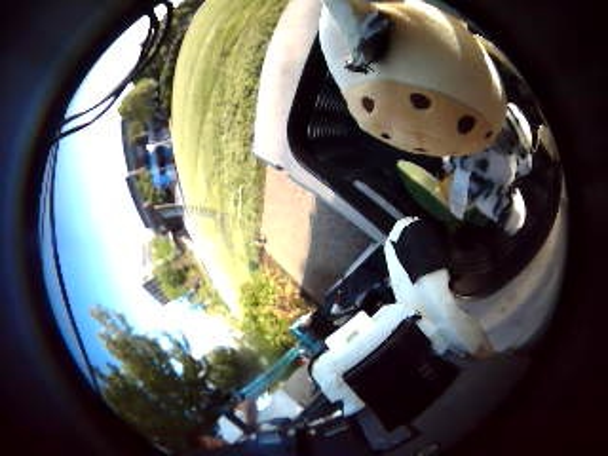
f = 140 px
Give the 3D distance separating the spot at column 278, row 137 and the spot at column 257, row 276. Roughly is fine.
204 cm.
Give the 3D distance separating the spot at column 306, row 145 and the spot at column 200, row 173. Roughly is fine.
394 cm.
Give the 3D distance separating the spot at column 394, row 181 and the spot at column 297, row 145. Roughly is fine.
16 cm.
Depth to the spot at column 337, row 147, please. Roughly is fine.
20 cm.
